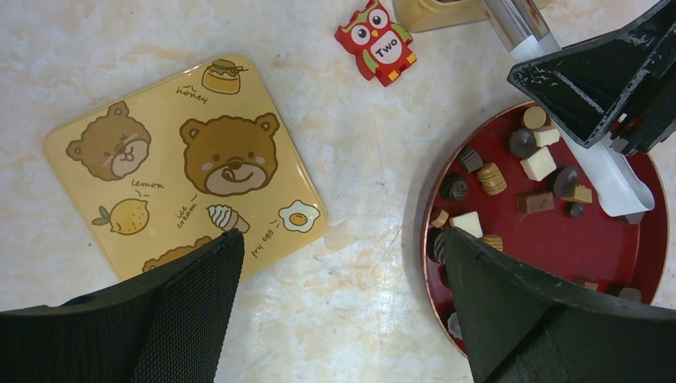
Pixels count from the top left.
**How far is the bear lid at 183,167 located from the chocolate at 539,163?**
34.5 centimetres

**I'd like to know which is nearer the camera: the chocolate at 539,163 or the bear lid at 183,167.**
The bear lid

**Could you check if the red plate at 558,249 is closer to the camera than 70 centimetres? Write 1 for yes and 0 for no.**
1

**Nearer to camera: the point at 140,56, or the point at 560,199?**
The point at 140,56

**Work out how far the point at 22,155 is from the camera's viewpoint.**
27.7 centimetres

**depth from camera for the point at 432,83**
34.8 centimetres

